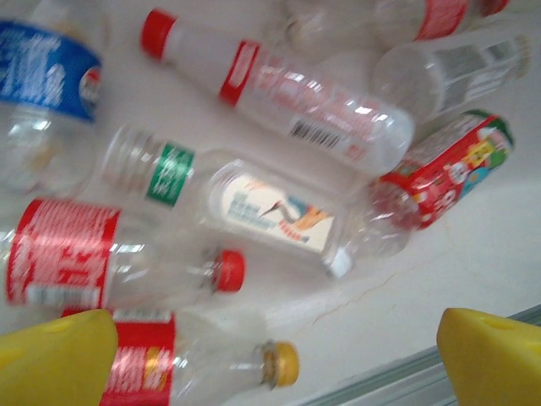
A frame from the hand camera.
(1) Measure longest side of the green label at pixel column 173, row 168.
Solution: 3.6 cm
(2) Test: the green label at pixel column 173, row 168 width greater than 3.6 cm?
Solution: Nope
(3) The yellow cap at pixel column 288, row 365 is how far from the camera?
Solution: 23.1 cm
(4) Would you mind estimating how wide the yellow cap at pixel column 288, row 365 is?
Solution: 1.6 cm
